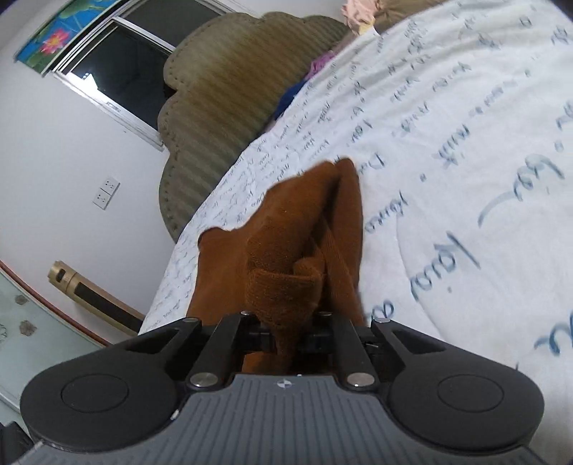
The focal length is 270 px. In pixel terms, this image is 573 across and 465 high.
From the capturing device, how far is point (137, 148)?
4.081 feet

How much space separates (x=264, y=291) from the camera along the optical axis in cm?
10.4

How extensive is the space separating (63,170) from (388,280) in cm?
162.2

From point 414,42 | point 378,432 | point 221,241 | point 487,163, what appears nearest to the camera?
point 378,432

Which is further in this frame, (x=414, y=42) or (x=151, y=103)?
(x=151, y=103)

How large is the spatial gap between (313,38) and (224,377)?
6.957ft

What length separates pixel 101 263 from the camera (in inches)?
46.93

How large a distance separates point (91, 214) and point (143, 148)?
1.512 ft

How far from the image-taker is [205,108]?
131.4cm

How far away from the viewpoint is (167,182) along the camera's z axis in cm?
128.3

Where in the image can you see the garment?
(286,243)

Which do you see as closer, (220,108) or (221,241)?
(221,241)

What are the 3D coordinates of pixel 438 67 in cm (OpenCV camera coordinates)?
(14.5, -16.1, 17.8)

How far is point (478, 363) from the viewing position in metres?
0.052

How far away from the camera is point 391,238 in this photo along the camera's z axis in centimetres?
14.9

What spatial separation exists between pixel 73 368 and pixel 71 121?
1.686 metres

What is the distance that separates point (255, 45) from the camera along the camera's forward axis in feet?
4.533

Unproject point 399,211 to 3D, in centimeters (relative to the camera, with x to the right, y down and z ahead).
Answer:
(7.2, -1.7, 15.5)

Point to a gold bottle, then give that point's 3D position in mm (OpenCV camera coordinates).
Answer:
[68,279], at (-1011, 189, 939)
